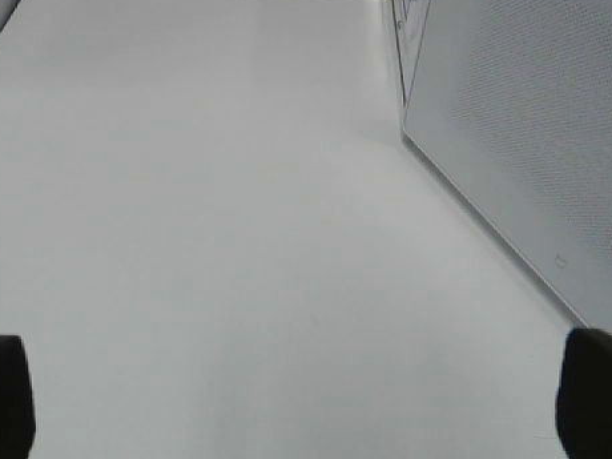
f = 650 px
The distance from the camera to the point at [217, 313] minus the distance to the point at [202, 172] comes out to -8cm.
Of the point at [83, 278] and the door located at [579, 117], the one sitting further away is the point at [83, 278].
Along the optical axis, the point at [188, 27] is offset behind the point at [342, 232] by 16cm.
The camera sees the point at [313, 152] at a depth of 52cm.
